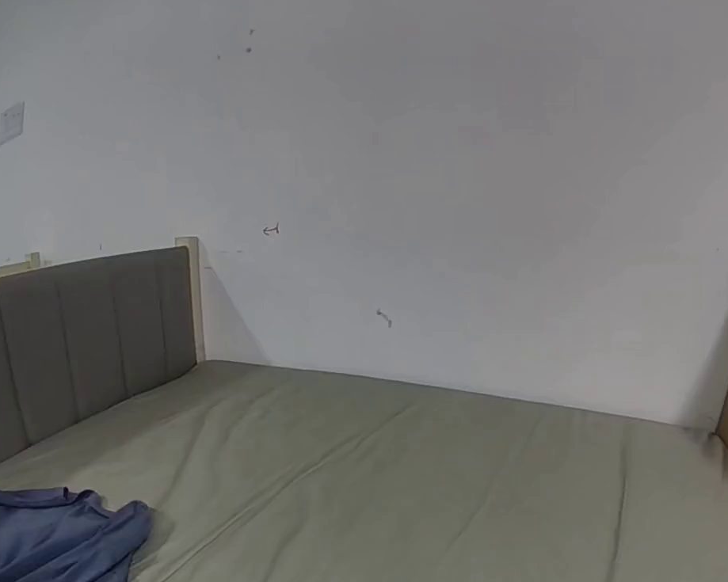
What's the depth of the bare sheet located at column 512, row 542 in this frame (m)?

0.514

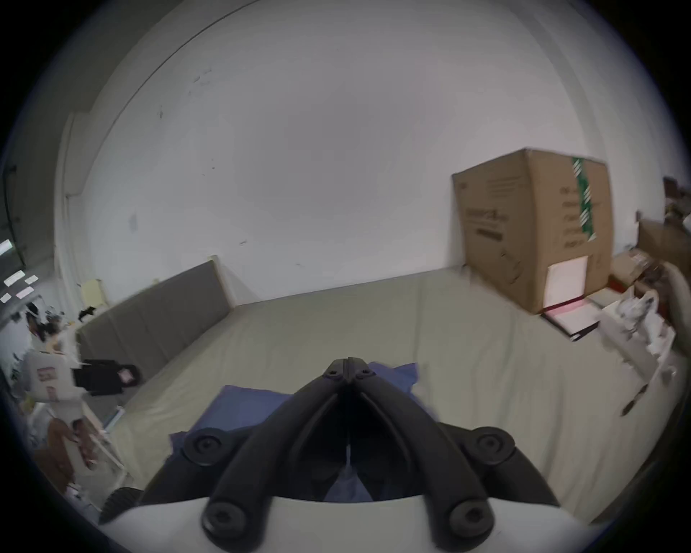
What's the depth of the shirt located at column 247, row 408 in this frame (m)?

0.404

